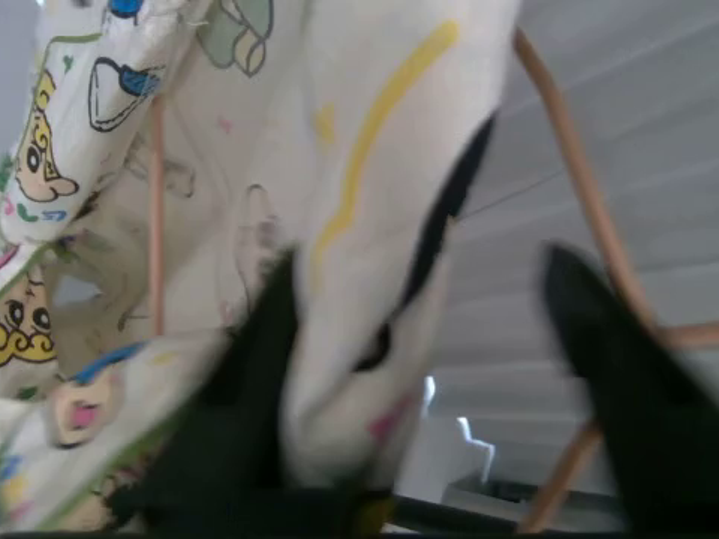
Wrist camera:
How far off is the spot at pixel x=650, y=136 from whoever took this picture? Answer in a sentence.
The camera's distance to the spot at pixel x=650, y=136 comes out to 24.2 inches.
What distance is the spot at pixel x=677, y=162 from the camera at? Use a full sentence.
The distance from the camera to the spot at pixel x=677, y=162 is 24.5 inches.
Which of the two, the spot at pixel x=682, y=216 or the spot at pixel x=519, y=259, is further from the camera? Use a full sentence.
Of the spot at pixel x=682, y=216 and the spot at pixel x=519, y=259, the one with the larger depth is the spot at pixel x=519, y=259.
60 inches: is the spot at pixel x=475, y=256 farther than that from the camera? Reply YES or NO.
NO
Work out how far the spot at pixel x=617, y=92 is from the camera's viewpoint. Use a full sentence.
Seen from the camera, the spot at pixel x=617, y=92 lies at a depth of 23.3 inches.
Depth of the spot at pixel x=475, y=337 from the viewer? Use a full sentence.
The spot at pixel x=475, y=337 is at a depth of 46.3 inches.
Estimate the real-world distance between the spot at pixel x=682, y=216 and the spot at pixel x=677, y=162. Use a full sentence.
distance from the spot at pixel x=682, y=216 to the spot at pixel x=677, y=162 is roughly 3.9 inches
